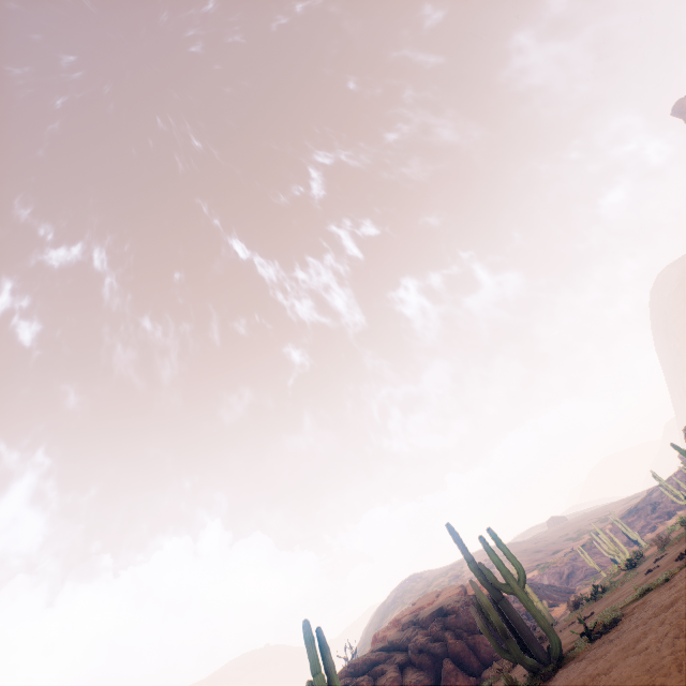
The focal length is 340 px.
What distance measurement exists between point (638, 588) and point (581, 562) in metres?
56.6

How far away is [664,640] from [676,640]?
17.8 inches

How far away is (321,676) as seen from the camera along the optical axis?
8.67 metres

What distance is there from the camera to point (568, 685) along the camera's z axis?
6090 millimetres

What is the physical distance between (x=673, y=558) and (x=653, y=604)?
20.1 feet

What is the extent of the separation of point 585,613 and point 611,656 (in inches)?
455

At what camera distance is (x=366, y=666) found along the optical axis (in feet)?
62.3

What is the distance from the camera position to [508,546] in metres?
75.8

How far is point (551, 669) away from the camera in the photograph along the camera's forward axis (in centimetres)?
795

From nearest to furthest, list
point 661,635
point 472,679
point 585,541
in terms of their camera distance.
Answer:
point 661,635 → point 472,679 → point 585,541

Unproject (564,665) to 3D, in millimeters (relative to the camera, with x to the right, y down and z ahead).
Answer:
(5157, 7505, 7992)

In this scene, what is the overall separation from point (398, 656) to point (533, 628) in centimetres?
765

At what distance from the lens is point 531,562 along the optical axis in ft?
205

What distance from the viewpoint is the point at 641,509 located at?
2208 inches

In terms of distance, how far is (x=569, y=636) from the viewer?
36.5 ft

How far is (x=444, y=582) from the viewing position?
68.8 m

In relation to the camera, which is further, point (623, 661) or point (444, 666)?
point (444, 666)

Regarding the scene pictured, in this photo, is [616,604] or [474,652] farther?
[474,652]

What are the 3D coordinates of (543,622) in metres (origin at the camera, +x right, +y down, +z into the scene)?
(5.12, 7.11, 8.73)

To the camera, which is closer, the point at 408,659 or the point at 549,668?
the point at 549,668

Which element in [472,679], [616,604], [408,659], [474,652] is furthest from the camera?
[408,659]

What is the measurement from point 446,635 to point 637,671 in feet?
57.8

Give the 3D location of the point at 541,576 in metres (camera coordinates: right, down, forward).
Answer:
(30.94, 36.28, 53.38)
